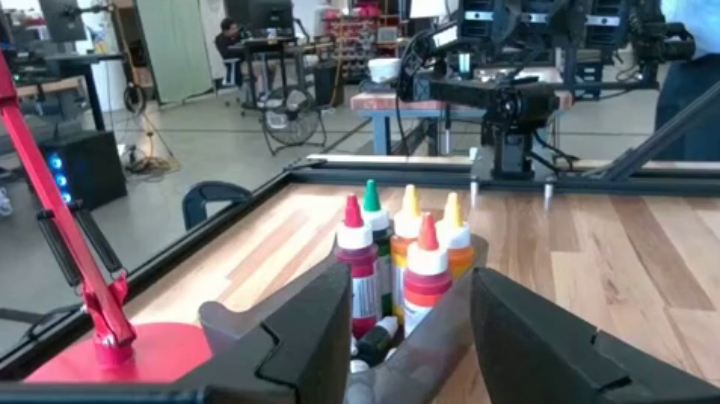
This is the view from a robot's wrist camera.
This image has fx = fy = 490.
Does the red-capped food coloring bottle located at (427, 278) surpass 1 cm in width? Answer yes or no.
yes
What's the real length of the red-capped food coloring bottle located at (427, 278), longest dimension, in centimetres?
approx. 7.1 cm
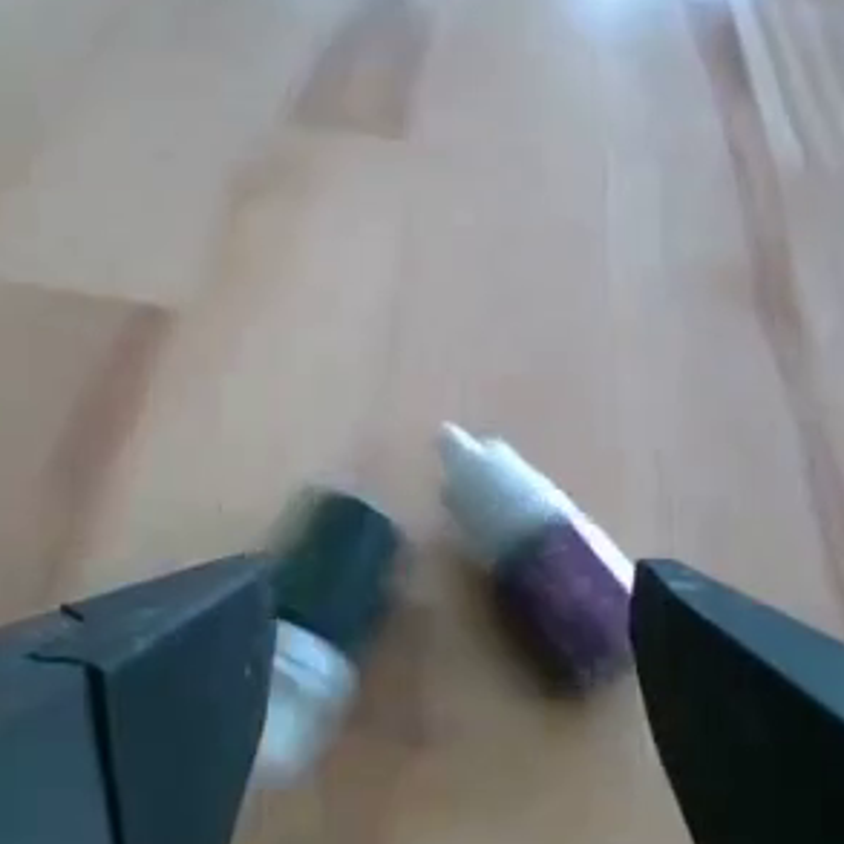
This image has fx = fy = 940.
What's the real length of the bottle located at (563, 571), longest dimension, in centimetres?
approx. 4.6 cm
